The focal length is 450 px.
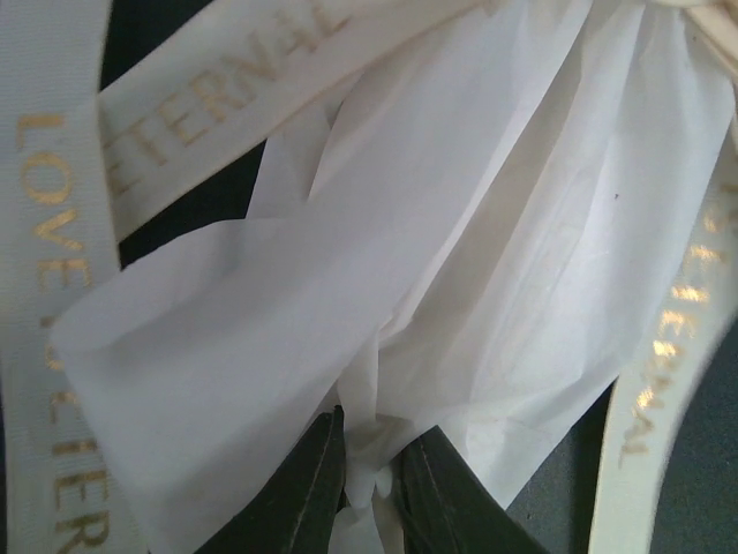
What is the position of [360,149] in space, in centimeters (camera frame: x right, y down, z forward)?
(-0.2, -2.8, 9.7)

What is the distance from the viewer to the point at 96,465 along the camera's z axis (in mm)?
94

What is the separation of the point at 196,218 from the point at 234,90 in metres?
0.029

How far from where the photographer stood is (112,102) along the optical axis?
9.5 centimetres

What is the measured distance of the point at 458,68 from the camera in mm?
98

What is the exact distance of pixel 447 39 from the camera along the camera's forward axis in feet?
0.321

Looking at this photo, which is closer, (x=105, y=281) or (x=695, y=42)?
(x=105, y=281)

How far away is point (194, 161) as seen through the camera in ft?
0.327

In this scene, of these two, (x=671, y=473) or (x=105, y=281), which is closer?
(x=105, y=281)

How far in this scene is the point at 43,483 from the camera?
91mm

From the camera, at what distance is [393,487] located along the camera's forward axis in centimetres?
8.7

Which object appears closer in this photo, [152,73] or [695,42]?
[152,73]

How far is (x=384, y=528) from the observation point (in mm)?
89

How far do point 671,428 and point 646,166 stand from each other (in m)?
0.075

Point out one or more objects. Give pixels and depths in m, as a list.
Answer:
- paper [379, 267]: 0.095 m

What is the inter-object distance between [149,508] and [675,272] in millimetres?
141

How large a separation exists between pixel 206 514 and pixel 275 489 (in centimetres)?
4.6

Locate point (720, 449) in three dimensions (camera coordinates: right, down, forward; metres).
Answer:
(0.104, 0.050, 0.133)
